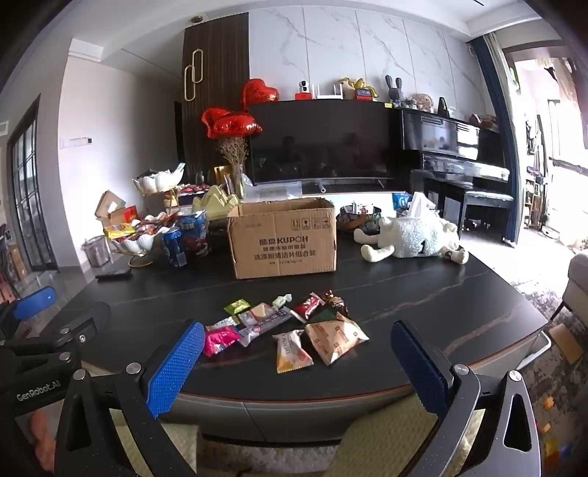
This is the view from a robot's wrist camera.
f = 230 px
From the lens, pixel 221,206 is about 0.73 m away.
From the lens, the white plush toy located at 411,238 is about 0.54 m away.
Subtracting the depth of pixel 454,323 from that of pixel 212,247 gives 0.35 m.
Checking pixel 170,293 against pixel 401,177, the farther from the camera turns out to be pixel 401,177.
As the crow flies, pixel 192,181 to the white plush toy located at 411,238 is 2.01 m.
